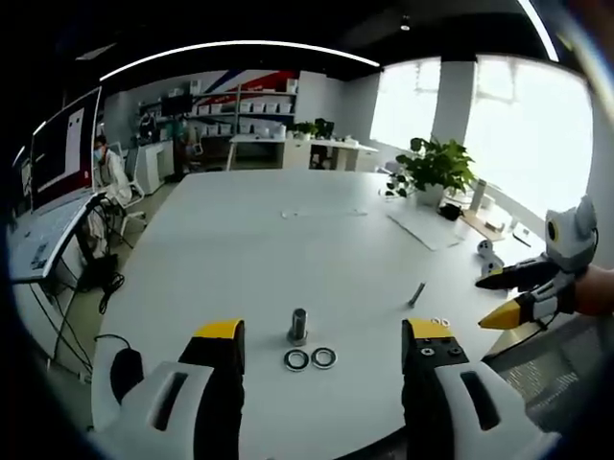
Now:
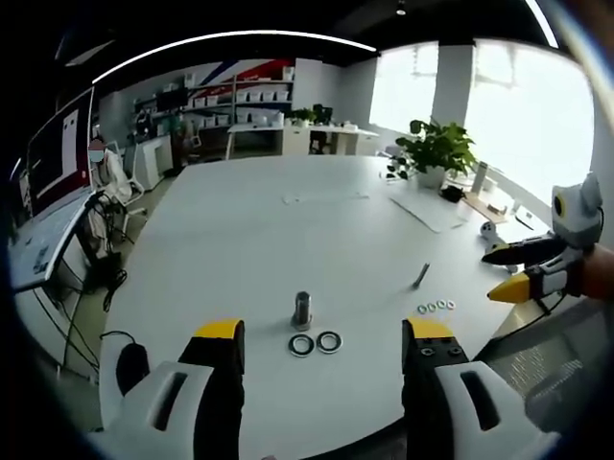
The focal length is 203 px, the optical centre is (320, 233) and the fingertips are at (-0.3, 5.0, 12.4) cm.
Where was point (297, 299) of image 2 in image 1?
[294, 315]
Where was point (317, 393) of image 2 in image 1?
[311, 406]
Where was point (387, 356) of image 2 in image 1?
[382, 370]
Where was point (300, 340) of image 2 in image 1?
[295, 355]
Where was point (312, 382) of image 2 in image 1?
[307, 396]
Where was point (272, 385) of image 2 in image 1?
[268, 397]
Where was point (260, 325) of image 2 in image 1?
[257, 337]
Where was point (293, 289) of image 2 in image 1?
[290, 306]
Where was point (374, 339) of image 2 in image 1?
[369, 355]
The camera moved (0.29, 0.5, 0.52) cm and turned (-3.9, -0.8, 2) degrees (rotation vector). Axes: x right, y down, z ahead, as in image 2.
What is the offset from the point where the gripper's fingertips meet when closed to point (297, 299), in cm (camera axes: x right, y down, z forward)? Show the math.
In image 1: (294, 315)
Lens distortion: small
Corrected for the turn = (294, 315) rotated by (3.9, 0.8, -2) degrees = (300, 300)
Shift in x = 300 - 297 = 3 px, too small to triangulate
Depth ≈ 24.4 cm
Right of the camera ≈ -2.8 cm
Down from the camera ≈ 8.3 cm
From the fingertips = (right, down, depth) - fingertips = (-2.8, 8.3, 24.4) - (-0.3, 5.0, 12.4) = (-2.5, 3.3, 12.0) cm
Between the fingers? no
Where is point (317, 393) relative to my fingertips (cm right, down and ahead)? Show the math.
In image 1: (311, 406)
Lens distortion: too large to triangulate
Depth ≈ 19.5 cm
Right of the camera ≈ -0.4 cm
Down from the camera ≈ 20.0 cm
From the fingertips = (right, down, depth) - fingertips = (-0.4, 20.0, 19.5) - (-0.3, 5.0, 12.4) = (-0.1, 15.0, 7.1) cm
Between the fingers? no
